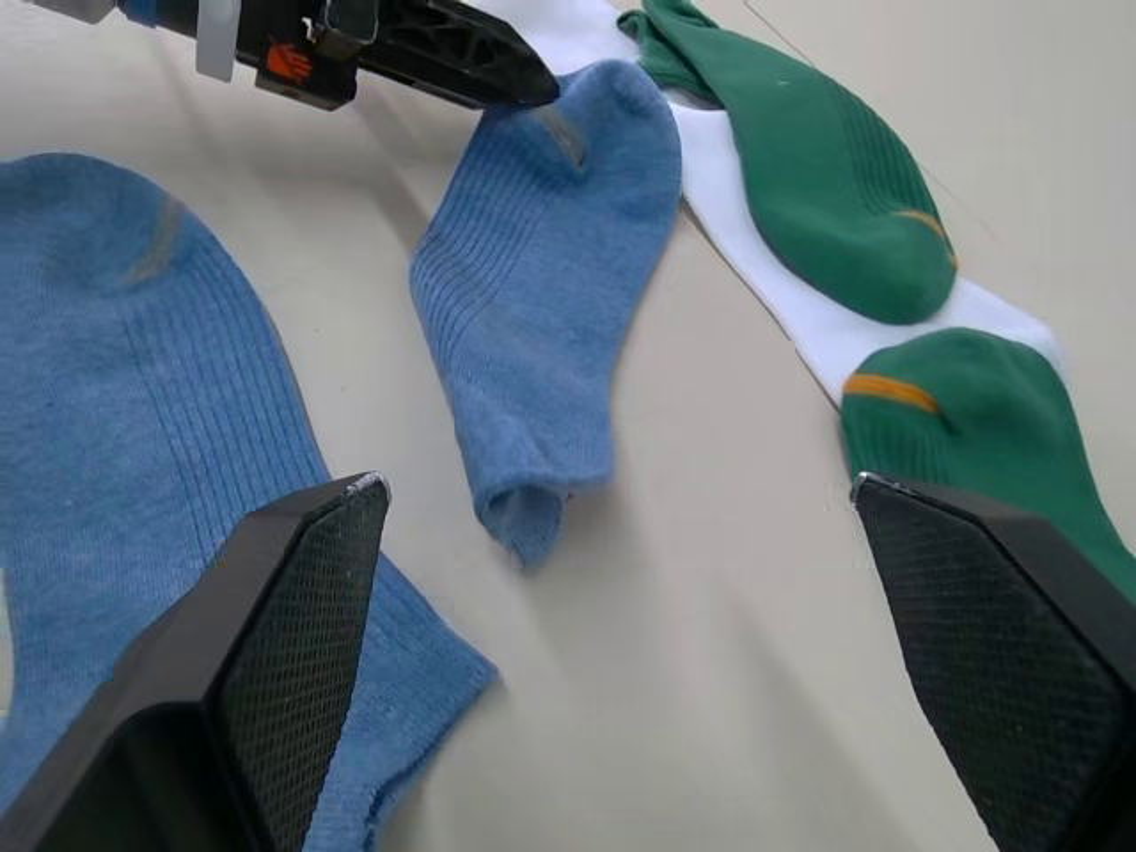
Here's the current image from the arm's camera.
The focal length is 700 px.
Q: Would the held sock go between two walls 5 inches apart? True or false?
A: true
